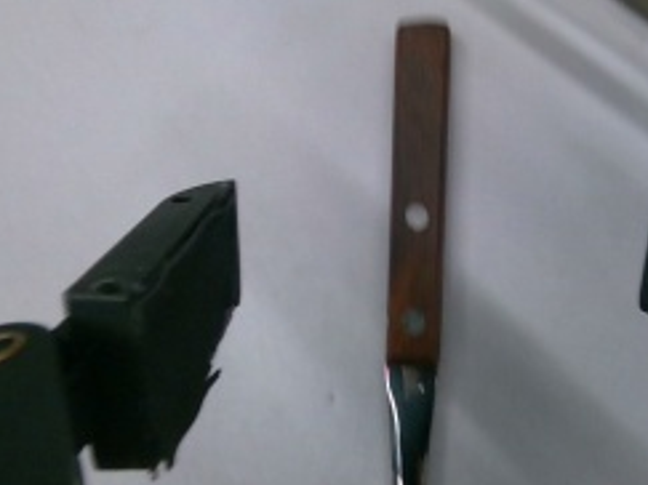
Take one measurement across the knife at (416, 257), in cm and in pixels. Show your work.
Real span ≈ 1.3 cm
Edges: (391, 256), (442, 258)
Apparent span = √((442 - 391)² + (258 - 256)²) = 51 px
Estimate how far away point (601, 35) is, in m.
0.176
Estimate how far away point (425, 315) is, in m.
0.145
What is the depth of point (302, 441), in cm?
14.4
